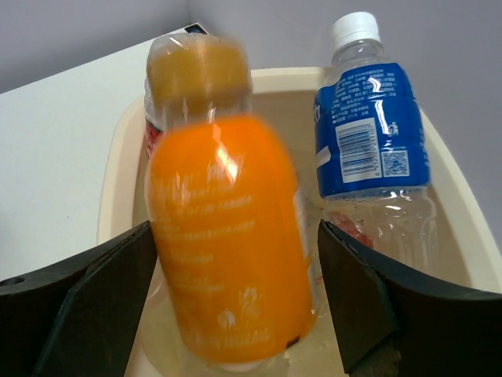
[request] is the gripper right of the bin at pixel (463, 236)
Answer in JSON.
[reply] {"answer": false}
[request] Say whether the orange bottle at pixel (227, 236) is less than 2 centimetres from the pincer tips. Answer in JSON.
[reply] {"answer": false}
